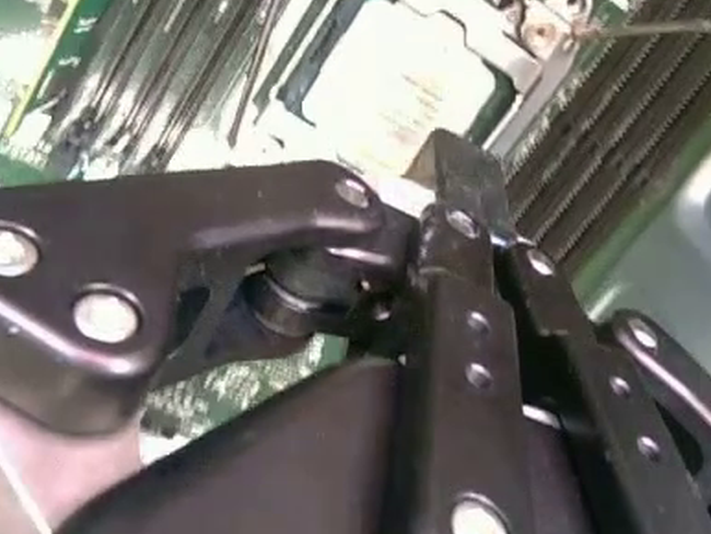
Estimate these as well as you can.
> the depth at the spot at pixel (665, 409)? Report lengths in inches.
About 4.4 in.
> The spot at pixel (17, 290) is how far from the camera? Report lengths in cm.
It's 7.0 cm away.
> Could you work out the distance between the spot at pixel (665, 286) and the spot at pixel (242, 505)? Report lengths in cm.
17.7 cm or so.
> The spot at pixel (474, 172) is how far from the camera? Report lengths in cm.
About 15.5 cm.
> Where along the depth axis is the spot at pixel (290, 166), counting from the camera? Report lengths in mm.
It's 114 mm away.
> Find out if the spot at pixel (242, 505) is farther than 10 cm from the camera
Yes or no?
no
